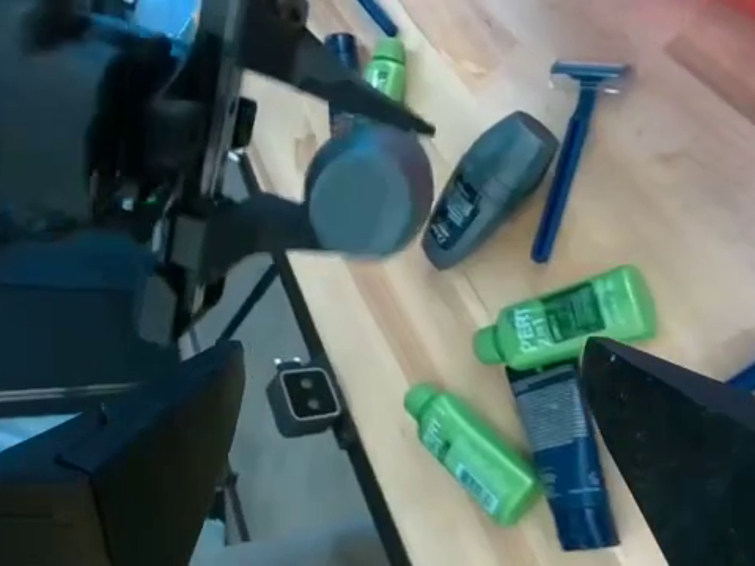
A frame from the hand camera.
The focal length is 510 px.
At full length, the bottle @ (489,469) measures close to 0.099 m.
Side to side, the width of the bottle @ (489,469) is about 0.035 m.
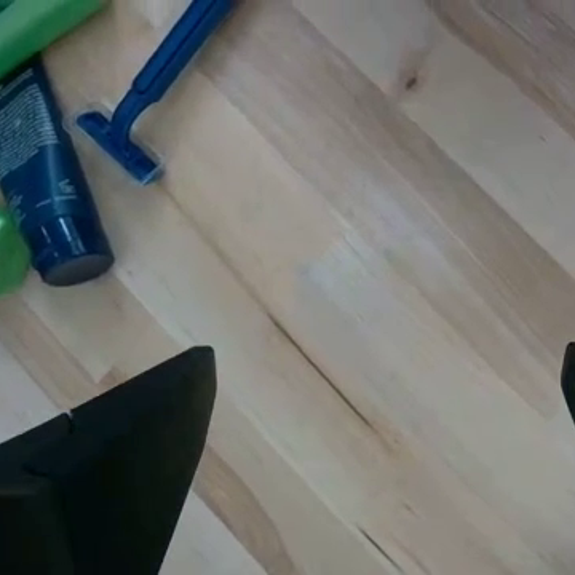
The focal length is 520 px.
At full length, the dark tube measures close to 0.096 m.
Side to side, the width of the dark tube is about 0.032 m.
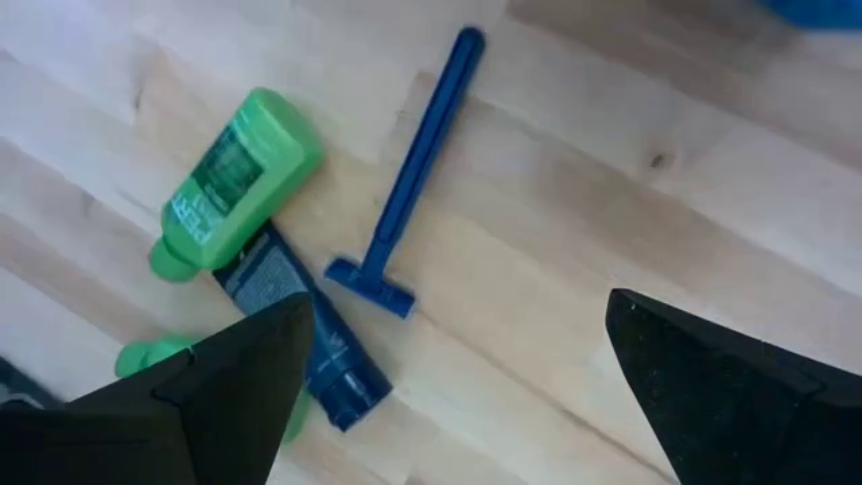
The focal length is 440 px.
Side to side, the width of the green bottle @ (264,154) is about 0.035 m.
